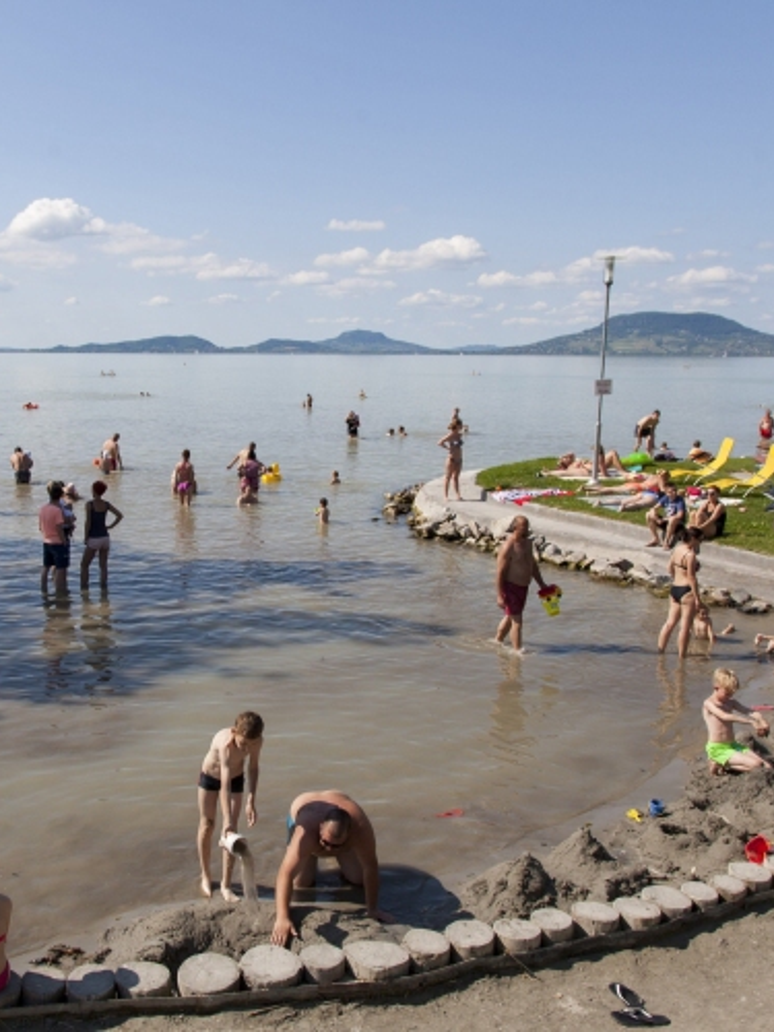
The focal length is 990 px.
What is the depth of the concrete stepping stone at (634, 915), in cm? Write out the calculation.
Endpoints: (615, 909), (659, 909)
Physical size ≈ 26.8 cm
Size in the image = 659 - 615 = 44 px
Distance from the camera = focal length × physical size / size in the image = 990 × 26.8 / 44 = 603.0 cm
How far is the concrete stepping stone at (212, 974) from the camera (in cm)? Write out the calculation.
Endpoints: (176, 976), (241, 976)
Physical size ≈ 36.0 cm
Size in the image = 241 - 176 = 65 px
Distance from the camera = focal length × physical size / size in the image = 990 × 36.0 / 65 = 548.3 cm
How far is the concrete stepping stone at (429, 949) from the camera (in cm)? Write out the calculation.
Endpoints: (402, 945), (450, 945)
Physical size ≈ 27.6 cm
Size in the image = 450 - 402 = 48 px
Distance from the camera = focal length × physical size / size in the image = 990 × 27.6 / 48 = 569.2 cm
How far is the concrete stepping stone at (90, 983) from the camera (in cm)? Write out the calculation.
Endpoints: (65, 983), (115, 983)
Physical size ≈ 27.6 cm
Size in the image = 115 - 65 = 50 px
Distance from the camera = focal length × physical size / size in the image = 990 × 27.6 / 50 = 546.5 cm
